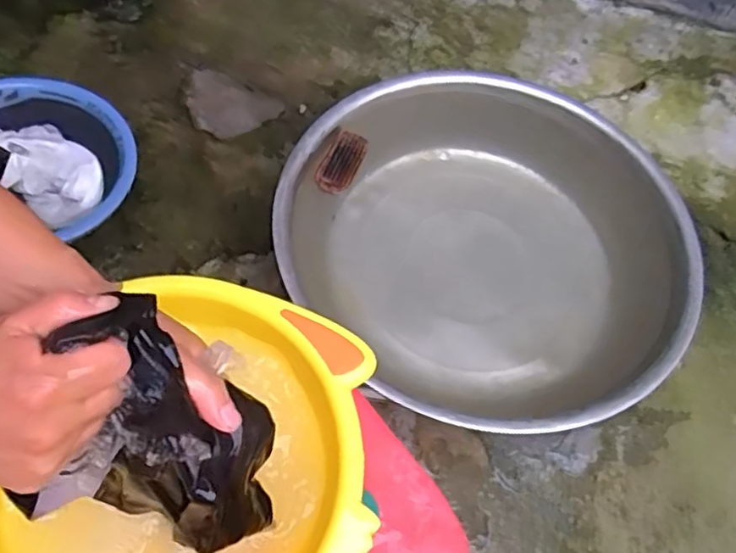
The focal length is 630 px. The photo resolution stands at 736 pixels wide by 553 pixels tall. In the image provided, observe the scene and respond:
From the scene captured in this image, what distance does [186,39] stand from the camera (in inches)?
53.92

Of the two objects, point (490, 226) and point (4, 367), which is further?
point (490, 226)

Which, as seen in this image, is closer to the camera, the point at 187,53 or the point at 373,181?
the point at 373,181

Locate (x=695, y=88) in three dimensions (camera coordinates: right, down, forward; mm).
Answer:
(694, -398, 1371)

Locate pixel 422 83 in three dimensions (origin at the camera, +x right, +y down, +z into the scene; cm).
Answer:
(9.9, -35.6, 117.0)

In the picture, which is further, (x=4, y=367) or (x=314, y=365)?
(x=314, y=365)

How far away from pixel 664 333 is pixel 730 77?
720mm

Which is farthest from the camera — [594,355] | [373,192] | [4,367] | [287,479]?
[373,192]

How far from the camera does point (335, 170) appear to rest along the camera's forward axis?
3.541 feet

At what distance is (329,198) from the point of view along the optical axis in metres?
1.10

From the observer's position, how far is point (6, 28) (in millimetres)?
1371

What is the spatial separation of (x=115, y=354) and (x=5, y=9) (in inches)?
56.41

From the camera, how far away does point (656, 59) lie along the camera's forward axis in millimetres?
1408

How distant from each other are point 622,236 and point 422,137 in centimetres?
39.1

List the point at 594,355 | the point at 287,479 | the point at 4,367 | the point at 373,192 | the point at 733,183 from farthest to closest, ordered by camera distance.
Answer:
the point at 733,183 > the point at 373,192 > the point at 594,355 > the point at 287,479 > the point at 4,367

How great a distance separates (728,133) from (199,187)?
3.528 feet

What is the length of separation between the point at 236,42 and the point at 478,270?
2.376 feet

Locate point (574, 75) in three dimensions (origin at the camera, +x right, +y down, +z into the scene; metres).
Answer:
(0.445, -0.432, 1.383)

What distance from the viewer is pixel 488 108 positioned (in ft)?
3.89

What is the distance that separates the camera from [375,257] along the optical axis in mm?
1090

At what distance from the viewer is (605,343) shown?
3.412 ft

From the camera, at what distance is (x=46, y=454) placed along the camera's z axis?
0.29 metres

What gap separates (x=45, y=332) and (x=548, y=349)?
0.86 m
